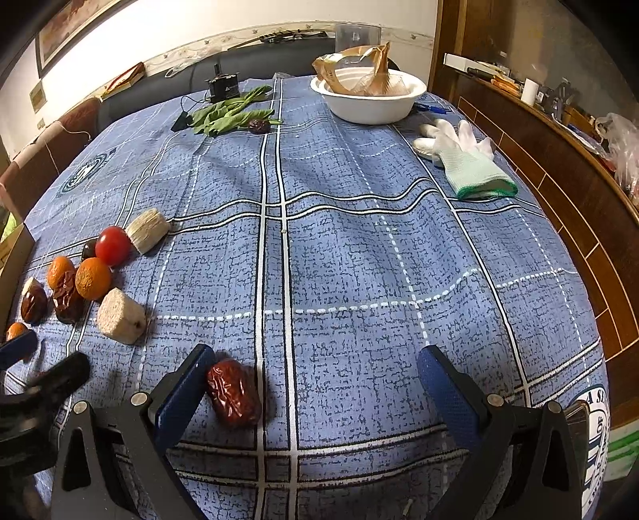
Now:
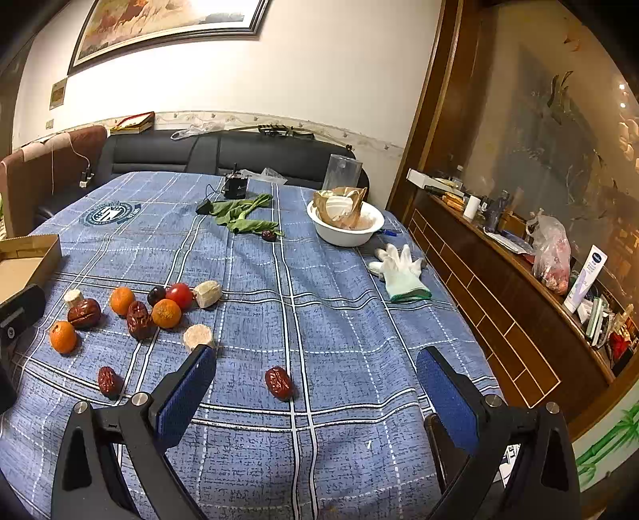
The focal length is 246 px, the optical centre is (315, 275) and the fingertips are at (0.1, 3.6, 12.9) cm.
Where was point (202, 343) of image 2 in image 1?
[114, 322]
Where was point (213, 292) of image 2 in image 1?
[149, 225]
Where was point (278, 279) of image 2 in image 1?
[264, 179]
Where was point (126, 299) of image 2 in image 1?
[58, 272]
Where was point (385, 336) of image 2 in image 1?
[460, 268]
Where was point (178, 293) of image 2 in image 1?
[106, 241]
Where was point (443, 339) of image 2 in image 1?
[545, 268]
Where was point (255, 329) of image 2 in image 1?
[211, 275]
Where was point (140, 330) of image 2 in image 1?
[66, 311]
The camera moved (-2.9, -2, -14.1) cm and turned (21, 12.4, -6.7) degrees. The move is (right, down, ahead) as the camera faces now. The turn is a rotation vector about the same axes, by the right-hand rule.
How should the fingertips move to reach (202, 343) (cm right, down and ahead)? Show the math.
In image 1: (114, 322)
Lens distortion: too large to triangulate
Estimated depth ~ 19.9 cm
Right of the camera ~ -10.2 cm
Down from the camera ~ 6.1 cm
From the fingertips = (right, down, depth) - fingertips = (-10.2, 6.1, 19.9) - (0.1, 3.6, 12.9) = (-10.3, 2.5, 7.0) cm
Between the fingers? no
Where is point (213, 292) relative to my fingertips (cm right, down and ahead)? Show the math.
In image 1: (149, 225)
Lens distortion: too large to triangulate
Estimated depth ~ 26.2 cm
Right of the camera ~ -11.6 cm
Down from the camera ~ 1.8 cm
From the fingertips = (right, down, depth) - fingertips = (-11.6, 1.8, 26.2) - (0.1, 3.6, 12.9) = (-11.7, -1.8, 13.3) cm
Between the fingers? no
